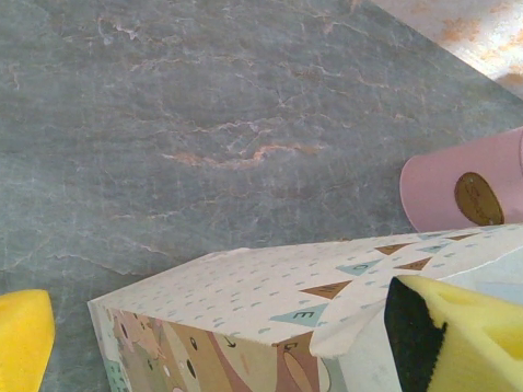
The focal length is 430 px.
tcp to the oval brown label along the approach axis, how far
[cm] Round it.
28 cm along the approach axis.
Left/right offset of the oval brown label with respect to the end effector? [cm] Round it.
Roughly 25 cm to the right.
